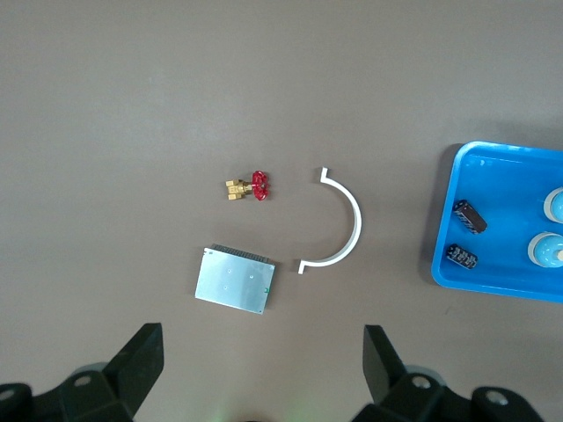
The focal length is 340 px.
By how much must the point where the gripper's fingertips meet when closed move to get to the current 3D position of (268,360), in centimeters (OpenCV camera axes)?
(-2.1, 23.0, 51.8)

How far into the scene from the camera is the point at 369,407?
0.086 m

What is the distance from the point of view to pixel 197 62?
1.948ft

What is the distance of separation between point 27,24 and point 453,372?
102.0cm

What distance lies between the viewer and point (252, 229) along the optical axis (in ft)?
2.098

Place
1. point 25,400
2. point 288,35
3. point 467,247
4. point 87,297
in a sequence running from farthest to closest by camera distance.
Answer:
1. point 87,297
2. point 467,247
3. point 288,35
4. point 25,400

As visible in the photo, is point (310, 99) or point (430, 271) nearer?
point (310, 99)

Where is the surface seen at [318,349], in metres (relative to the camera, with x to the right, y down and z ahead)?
(0.067, 0.268, 0.675)

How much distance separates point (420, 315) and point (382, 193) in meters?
0.250

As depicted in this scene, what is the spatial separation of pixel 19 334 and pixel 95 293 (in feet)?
0.619

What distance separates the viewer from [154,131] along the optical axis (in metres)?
0.616

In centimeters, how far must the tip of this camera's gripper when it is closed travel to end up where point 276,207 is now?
47.3

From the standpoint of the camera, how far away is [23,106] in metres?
0.614

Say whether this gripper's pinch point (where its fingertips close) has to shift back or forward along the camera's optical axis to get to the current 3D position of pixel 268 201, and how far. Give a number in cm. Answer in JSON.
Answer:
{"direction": "forward", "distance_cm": 46.6}

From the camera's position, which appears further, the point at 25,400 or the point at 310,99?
the point at 310,99

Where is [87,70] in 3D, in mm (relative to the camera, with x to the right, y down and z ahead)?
(-350, -256, 601)

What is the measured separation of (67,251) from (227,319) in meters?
0.338

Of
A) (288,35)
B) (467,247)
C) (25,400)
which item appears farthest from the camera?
(467,247)

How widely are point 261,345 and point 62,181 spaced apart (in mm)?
496

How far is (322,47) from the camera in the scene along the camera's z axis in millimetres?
583

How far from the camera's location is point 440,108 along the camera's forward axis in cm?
59.3

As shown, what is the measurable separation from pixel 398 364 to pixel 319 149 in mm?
523

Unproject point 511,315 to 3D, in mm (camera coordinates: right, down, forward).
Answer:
(438, 194, 651)

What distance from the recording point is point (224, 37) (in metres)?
0.585

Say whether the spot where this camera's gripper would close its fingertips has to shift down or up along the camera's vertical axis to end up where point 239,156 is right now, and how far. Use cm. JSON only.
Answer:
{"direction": "up", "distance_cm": 16.7}

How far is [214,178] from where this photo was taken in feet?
2.055

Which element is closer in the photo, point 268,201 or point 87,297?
point 268,201
